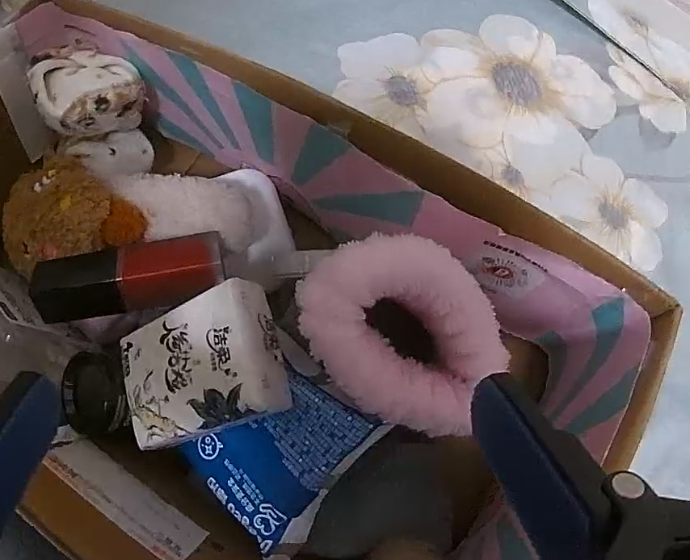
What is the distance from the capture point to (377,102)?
271 mm

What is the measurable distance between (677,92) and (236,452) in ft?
1.156

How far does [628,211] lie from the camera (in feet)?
0.829

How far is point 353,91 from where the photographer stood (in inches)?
10.71

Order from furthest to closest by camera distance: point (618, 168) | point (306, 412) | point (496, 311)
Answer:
point (618, 168), point (496, 311), point (306, 412)

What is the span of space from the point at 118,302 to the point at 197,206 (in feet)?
0.168

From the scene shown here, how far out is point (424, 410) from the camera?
0.137m

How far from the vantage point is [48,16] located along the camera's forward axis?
7.21 inches

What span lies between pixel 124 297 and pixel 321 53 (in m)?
0.196

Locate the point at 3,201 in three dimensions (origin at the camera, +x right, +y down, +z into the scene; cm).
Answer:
(-18.3, -4.0, 21.9)

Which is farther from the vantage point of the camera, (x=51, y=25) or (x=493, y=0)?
(x=493, y=0)

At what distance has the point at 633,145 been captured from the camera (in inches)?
10.42

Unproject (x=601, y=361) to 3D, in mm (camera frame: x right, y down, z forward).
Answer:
(98, 33, 169)

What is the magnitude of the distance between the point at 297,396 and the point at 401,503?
0.204 ft

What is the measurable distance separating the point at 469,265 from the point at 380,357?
0.199ft

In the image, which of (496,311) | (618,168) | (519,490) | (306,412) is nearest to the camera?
(519,490)

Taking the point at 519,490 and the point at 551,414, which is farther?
the point at 551,414

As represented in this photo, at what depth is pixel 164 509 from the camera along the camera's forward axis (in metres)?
0.159

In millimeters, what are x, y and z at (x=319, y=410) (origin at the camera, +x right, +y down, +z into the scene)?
(-7, 43, 159)

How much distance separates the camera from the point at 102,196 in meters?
0.180

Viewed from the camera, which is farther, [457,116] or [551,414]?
[457,116]

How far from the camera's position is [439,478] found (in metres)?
0.188

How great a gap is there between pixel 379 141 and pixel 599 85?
214 millimetres
